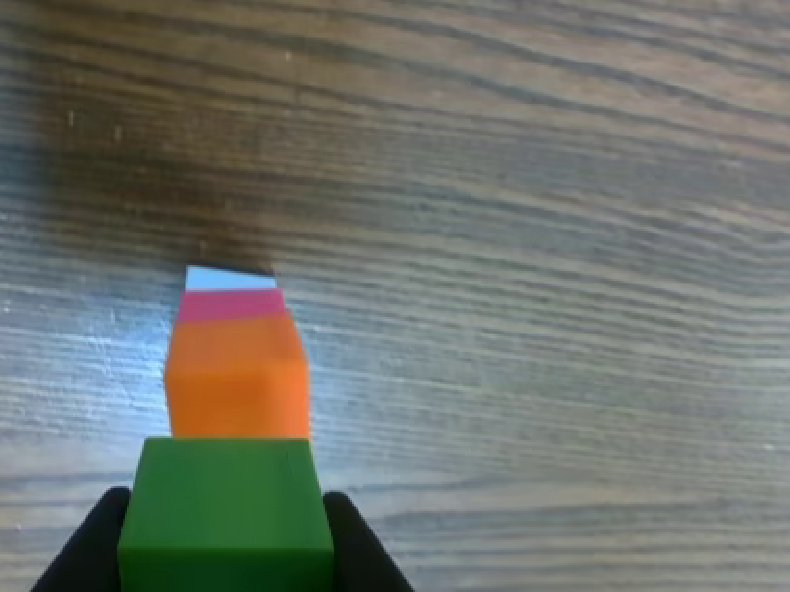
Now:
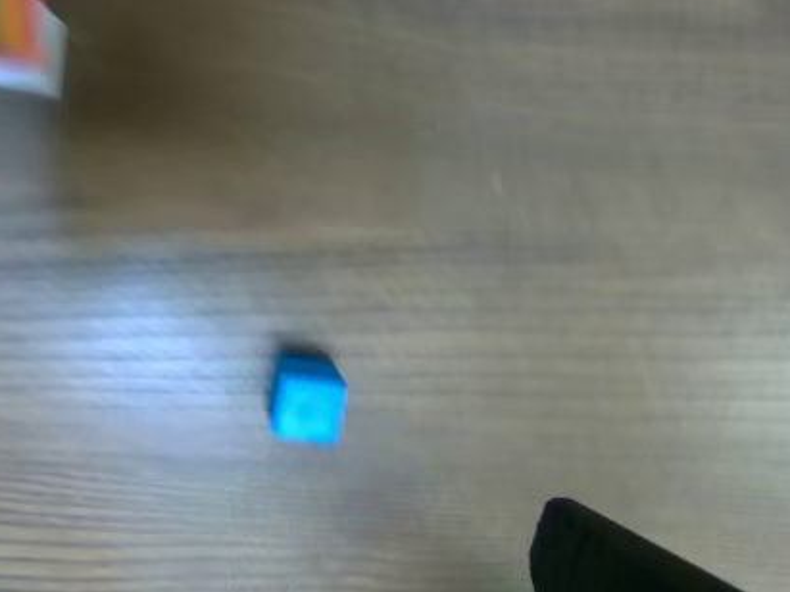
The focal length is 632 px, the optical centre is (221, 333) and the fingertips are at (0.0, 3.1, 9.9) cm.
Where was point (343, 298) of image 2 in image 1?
[563, 556]
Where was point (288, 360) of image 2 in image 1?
out of view
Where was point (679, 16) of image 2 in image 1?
out of view
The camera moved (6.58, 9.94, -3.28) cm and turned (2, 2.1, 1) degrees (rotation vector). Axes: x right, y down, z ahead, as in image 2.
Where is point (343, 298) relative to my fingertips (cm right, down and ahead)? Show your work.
Match in image 1: (563, 556)
Lens distortion: small
With the camera's turn undone = (563, 556) rotated by (-2, -2.1, -1) degrees = (542, 571)
Disparity in y = 571 - 298 = 273 px
Pixels from centre = 571 - 333 = 238 px
Depth = (focal length * move down - pixels from centre * move ahead) / disparity = (632 * 9.94 - 238 * (-3.28)) / 273 = (6282.08 - (-780.64)) / 273 = 7062.72 / 273 = 25.9 cm
Right of the camera = (x - centre x) * depth / focal length = (343 - 221) * 25.9 / 632 = 5.0 cm
Down from the camera = (y - centre y) * depth / focal length = (298 - 333) * 25.9 / 632 = -1.4 cm
From the fingertips = (right, down, depth) - fingertips = (5.0, -1.4, 25.9) - (0.0, 3.1, 9.9) = (5.0, -4.5, 16.0) cm
Would closing now pinch that exact spot? no
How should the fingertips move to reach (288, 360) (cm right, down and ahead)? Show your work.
Match in image 1: out of view, so can't triangulate
Depth by eye ≈ 26.1 cm
Right of the camera = (x - centre x) * depth / focal length = (288 - 221) * 26.1 / 632 = 2.8 cm
Down from the camera = (y - centre y) * depth / focal length = (360 - 333) * 26.1 / 632 = 1.1 cm
From the fingertips = (right, down, depth) - fingertips = (2.8, 1.1, 26.1) - (0.0, 3.1, 9.9) = (2.8, -2.0, 16.2) cm
Would closing now pinch that exact spot? no
